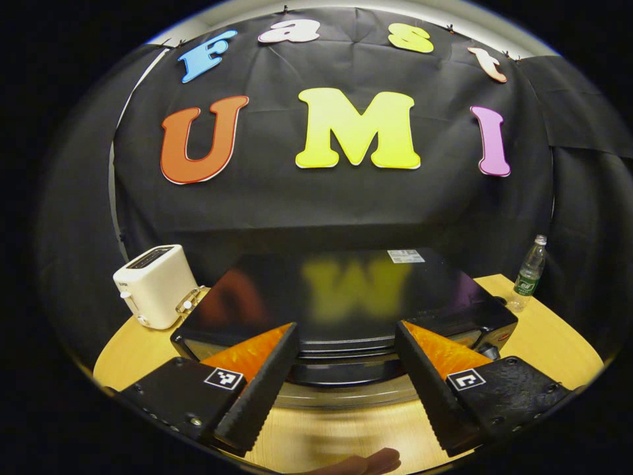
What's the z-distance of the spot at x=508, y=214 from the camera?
18.8 in.

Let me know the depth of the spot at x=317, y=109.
16.9 in.

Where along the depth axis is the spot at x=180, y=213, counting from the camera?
19.3 in.

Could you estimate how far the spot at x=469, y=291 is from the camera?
6.5 in.

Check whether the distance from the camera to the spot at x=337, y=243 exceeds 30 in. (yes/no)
No.

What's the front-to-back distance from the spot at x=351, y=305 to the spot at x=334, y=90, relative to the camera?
9.6 in.

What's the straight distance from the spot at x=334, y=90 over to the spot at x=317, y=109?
3.3 in.

